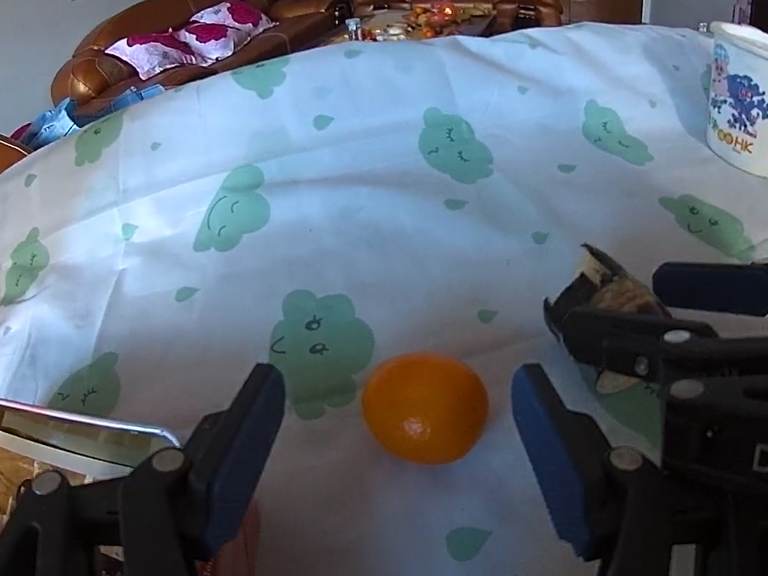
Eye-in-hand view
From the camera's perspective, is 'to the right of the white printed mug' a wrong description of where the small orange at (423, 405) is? Yes
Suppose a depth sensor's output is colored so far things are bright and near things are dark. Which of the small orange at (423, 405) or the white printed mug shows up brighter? The white printed mug
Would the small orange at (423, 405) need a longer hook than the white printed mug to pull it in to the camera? No
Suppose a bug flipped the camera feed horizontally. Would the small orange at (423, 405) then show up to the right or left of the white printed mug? Right
